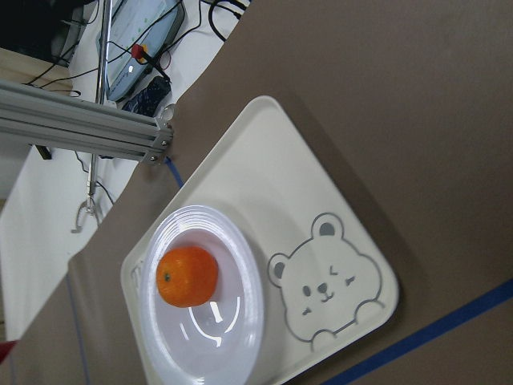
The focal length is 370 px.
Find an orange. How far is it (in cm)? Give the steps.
Location: (186, 269)
Edge pixels: (156, 276), (217, 276)
Apparent span = 217 - 156 = 61 px
True span ≈ 7.1 cm
Distance from the camera = focal length × true span / apparent span = 370 × 7.1 / 61 = 43.1 cm
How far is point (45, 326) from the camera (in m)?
0.803
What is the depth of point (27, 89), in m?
0.407
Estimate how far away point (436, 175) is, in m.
0.292
